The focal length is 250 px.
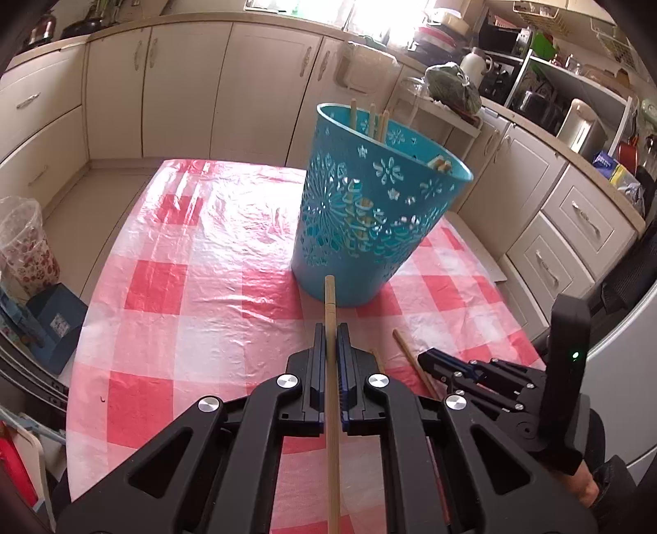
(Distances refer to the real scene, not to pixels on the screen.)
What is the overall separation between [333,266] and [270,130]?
3.322 ft

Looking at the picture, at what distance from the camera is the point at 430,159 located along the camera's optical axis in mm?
207

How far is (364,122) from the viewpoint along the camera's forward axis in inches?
7.96

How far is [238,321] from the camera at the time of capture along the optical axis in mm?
197

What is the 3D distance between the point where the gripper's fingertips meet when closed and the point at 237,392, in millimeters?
89

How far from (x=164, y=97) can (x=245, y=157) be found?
1.665ft

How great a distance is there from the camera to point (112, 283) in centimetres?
16.7

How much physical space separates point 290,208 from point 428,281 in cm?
20.3

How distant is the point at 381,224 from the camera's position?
0.16 meters

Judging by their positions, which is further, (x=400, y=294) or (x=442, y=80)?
(x=442, y=80)

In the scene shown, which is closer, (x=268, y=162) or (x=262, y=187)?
(x=262, y=187)

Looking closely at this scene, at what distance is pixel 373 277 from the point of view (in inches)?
8.22

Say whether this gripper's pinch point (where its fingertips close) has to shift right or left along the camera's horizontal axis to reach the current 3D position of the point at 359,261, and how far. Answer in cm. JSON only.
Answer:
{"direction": "right", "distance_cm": 2.5}

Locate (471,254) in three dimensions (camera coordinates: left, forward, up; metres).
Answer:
(-0.260, 0.400, 0.022)

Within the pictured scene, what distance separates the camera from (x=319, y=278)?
0.22 metres

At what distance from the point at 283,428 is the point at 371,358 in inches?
1.86

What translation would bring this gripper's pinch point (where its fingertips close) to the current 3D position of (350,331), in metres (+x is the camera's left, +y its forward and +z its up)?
(-0.022, 0.096, -0.024)

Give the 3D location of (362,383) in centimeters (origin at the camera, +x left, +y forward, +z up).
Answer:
(-1.3, 8.3, -4.1)

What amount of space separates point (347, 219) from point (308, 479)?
0.599 feet

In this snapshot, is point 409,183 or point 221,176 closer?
point 409,183

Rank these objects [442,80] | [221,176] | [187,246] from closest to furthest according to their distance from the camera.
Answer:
[187,246] < [221,176] < [442,80]

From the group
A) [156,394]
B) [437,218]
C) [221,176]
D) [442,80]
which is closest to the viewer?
[156,394]

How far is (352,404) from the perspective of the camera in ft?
0.24

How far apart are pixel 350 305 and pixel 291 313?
0.06 m

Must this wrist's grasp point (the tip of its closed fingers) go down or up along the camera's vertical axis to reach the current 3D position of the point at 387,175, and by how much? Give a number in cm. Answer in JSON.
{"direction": "up", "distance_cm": 8.7}

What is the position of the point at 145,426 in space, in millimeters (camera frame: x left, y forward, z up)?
(122, 112, -108)

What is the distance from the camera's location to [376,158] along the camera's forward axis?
0.429 ft
